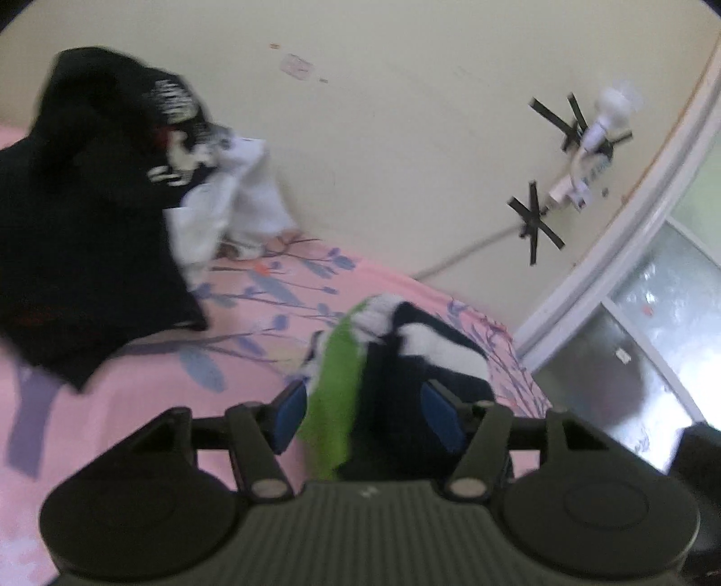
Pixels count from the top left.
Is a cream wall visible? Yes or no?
yes

